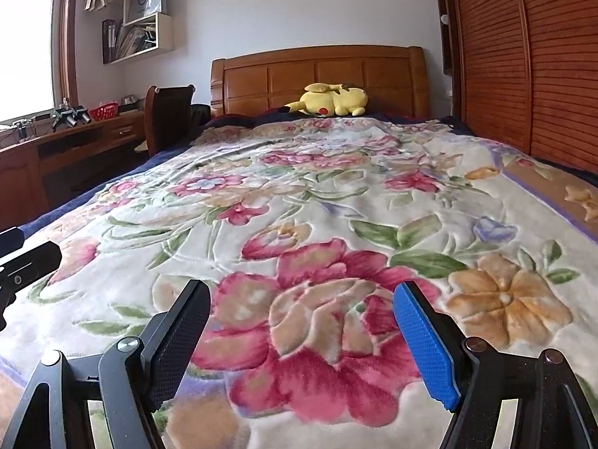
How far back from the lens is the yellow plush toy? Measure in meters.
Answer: The camera is separated from the yellow plush toy by 1.72 metres.
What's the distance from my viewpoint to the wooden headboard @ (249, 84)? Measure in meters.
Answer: The range from the camera to the wooden headboard @ (249, 84) is 1.92 metres.
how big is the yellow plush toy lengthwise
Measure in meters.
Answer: Tip to tip, the yellow plush toy measures about 0.40 metres.
